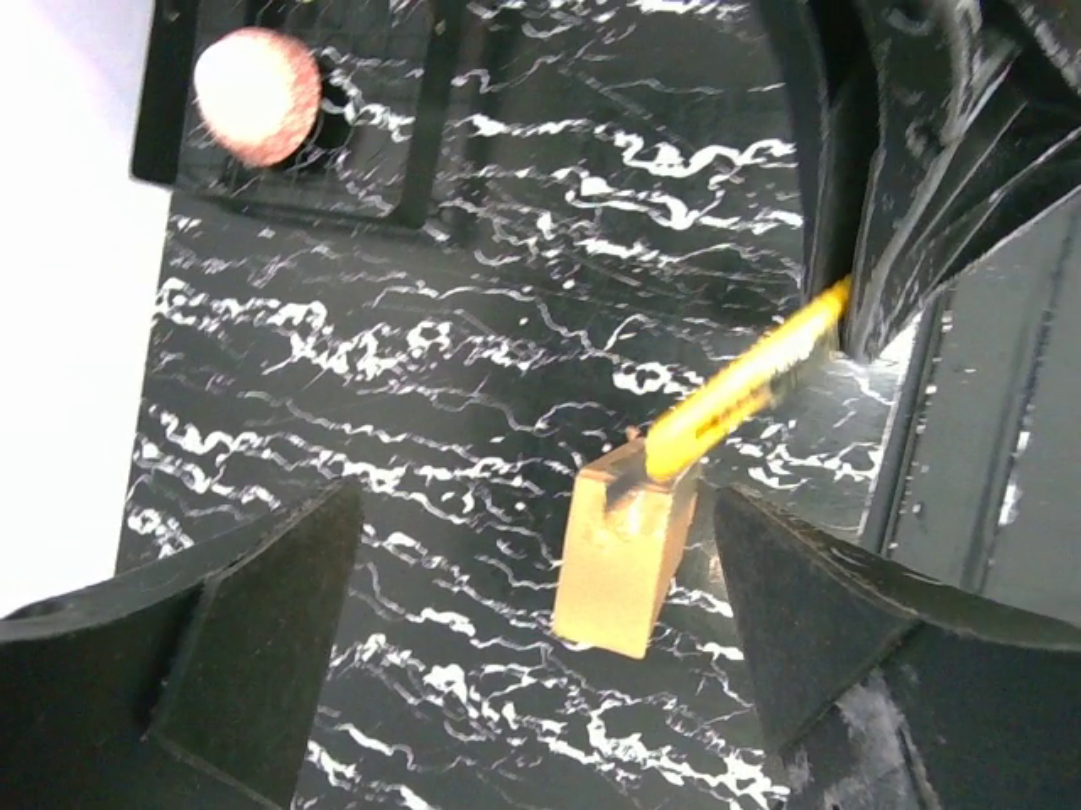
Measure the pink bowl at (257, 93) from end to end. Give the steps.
Real size ≈ 11.2 cm
Endpoints: (206, 129), (313, 58)
Apparent size = √((313 − 206)² + (129 − 58)²) = 128 px
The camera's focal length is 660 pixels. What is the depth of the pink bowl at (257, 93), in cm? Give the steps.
Depth = focal length × real size / apparent size = 660 × 11.2 / 128 = 57.7 cm
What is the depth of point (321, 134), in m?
0.612
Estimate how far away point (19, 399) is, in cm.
59.7
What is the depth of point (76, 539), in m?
0.682
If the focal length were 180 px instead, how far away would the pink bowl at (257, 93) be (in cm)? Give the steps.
Depth = focal length × real size / apparent size = 180 × 11.2 / 128 = 15.7 cm
